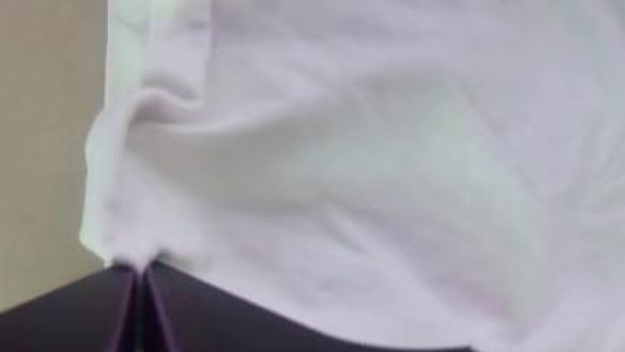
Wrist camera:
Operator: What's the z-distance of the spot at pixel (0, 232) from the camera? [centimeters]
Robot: 13 cm
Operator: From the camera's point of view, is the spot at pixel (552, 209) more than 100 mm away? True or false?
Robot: true
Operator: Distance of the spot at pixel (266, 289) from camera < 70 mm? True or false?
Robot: false
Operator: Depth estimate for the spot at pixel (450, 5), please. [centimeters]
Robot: 18 cm
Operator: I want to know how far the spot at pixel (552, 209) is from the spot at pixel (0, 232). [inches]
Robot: 8 in
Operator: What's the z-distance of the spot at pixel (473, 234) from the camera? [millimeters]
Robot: 184 mm
